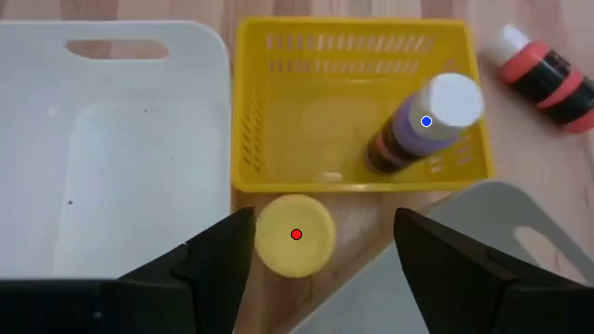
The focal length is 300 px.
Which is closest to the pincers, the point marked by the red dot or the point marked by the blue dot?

the point marked by the red dot

